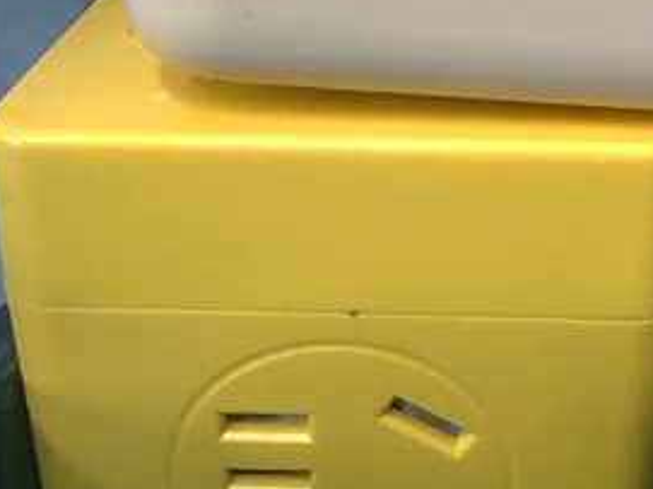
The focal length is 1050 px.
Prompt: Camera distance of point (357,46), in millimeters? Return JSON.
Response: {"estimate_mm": 76}

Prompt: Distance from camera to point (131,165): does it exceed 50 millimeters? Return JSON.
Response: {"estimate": true}

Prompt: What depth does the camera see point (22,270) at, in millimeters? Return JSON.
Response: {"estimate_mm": 89}

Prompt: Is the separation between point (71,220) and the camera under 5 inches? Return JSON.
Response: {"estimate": true}

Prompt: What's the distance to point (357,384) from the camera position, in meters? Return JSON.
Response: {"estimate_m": 0.090}

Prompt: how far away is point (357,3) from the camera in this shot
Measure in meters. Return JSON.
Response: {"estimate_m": 0.074}

